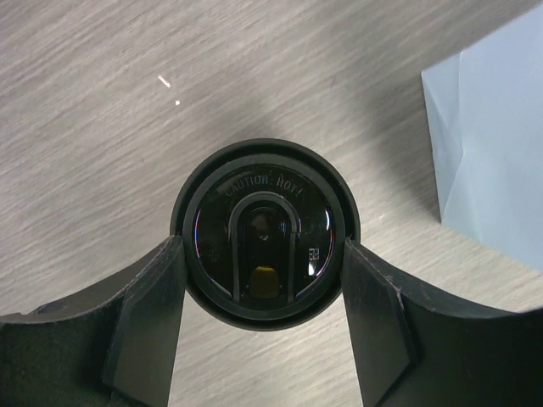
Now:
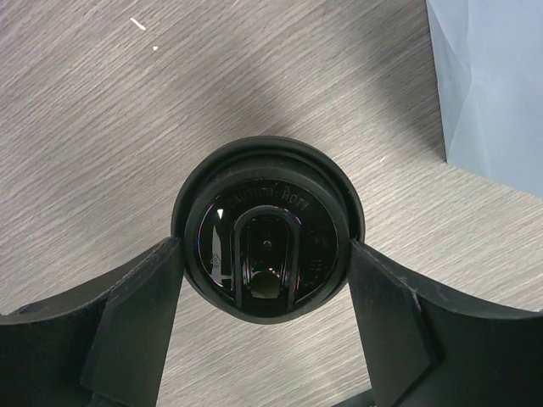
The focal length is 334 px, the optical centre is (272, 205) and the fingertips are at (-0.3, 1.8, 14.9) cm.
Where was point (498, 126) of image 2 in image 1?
[487, 195]
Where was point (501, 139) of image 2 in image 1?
[489, 207]
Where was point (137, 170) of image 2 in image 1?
[147, 211]
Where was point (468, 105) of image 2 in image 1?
[461, 175]
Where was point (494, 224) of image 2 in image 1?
[487, 285]
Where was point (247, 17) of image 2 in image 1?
[263, 82]
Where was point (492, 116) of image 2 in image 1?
[481, 186]
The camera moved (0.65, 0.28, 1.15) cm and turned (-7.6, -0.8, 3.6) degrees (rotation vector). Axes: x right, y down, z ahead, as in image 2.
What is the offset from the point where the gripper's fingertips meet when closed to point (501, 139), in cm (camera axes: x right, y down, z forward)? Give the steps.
Same point in image 1: (489, 207)
Lens distortion: small
Corrected for the turn = (489, 207) rotated by (7.6, 0.8, -3.6) degrees = (496, 148)
Parallax in y = 148 - 139 = 9 px, too small to triangulate
Depth: about 16.3 cm
Right of the camera = (x - centre x) * depth / focal length = (501 - 272) * 16.3 / 334 = 11.2 cm
Down from the camera = (y - centre y) * depth / focal length = (139 - 205) * 16.3 / 334 = -3.2 cm
From the fingertips = (right, down, depth) - fingertips = (11.2, -3.2, 16.3) - (-0.3, 1.8, 14.9) = (11.5, -5.0, 1.4) cm
Is that point where the fingertips would close? no
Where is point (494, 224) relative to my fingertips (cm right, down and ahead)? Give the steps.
Same point in image 1: (487, 285)
Lens distortion: small
Corrected for the turn = (487, 285) rotated by (7.6, 0.8, -3.6) degrees = (492, 226)
Parallax in x = 492 - 494 = -2 px, too small to triangulate
Depth: about 24.1 cm
Right of the camera: about 16.2 cm
Down from the camera: about 1.4 cm
From the fingertips = (right, down, depth) - fingertips = (16.2, 1.4, 24.1) - (-0.3, 1.8, 14.9) = (16.5, -0.4, 9.2) cm
Is that point where the fingertips would close? no
